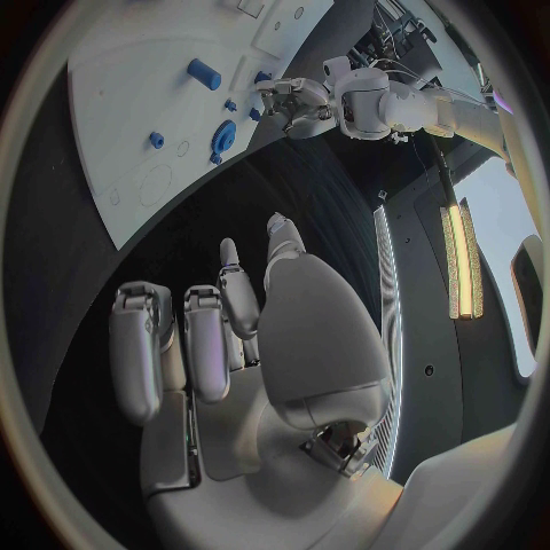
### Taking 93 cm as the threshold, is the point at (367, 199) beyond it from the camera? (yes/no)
Yes.

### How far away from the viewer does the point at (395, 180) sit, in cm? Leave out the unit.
180.1

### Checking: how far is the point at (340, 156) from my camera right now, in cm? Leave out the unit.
200.9

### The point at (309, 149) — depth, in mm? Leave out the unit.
1461

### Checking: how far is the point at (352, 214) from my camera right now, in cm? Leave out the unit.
155.0

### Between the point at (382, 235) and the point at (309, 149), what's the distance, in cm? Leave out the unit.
139.0

